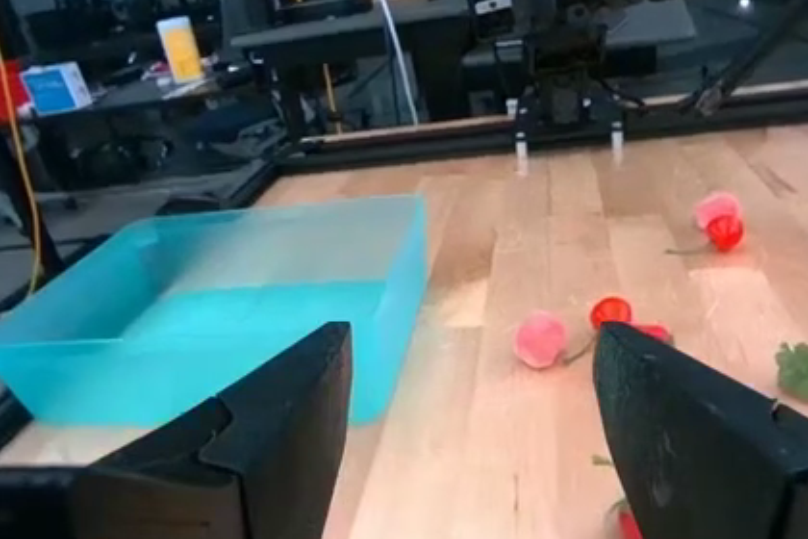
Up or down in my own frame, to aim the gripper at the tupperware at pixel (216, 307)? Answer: It's down.
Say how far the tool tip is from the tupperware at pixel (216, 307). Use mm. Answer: 433 mm from the fingertips.
